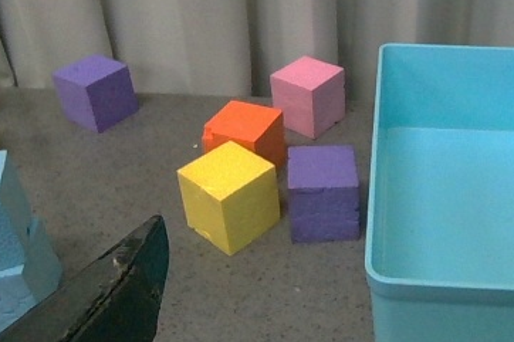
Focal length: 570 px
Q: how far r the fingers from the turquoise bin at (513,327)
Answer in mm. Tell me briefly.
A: Right now, the turquoise bin at (513,327) is 274 millimeters from the gripper tips.
